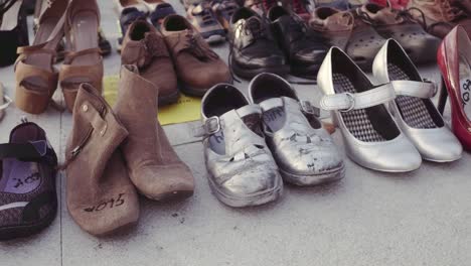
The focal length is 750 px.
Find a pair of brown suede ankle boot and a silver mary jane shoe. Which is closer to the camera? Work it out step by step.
Pair of brown suede ankle boot: at (120, 156), depth ≈ 95.7 cm
Silver mary jane shoe: at (364, 116), depth ≈ 107.4 cm
Depths: 95.7 < 107.4
Closer to the camera: pair of brown suede ankle boot
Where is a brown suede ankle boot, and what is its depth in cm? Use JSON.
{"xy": [98, 168], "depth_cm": 90.9}
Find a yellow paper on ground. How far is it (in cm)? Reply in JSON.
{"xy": [165, 112], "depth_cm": 115.3}
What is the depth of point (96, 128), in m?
0.928
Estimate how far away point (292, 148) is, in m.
0.964
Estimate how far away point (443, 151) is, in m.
1.005
